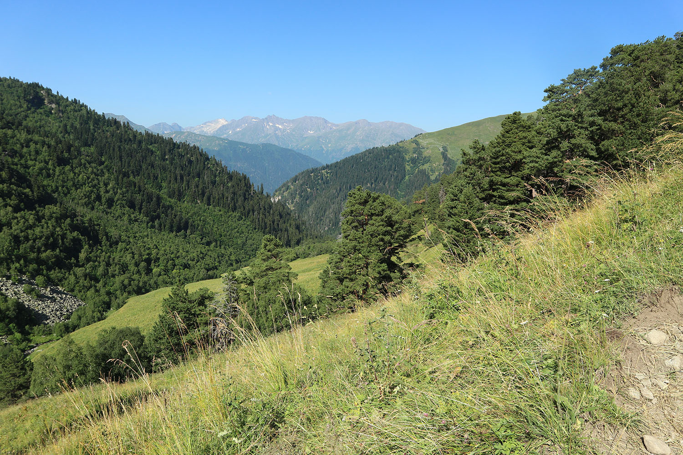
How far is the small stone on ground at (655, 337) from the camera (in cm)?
286.3
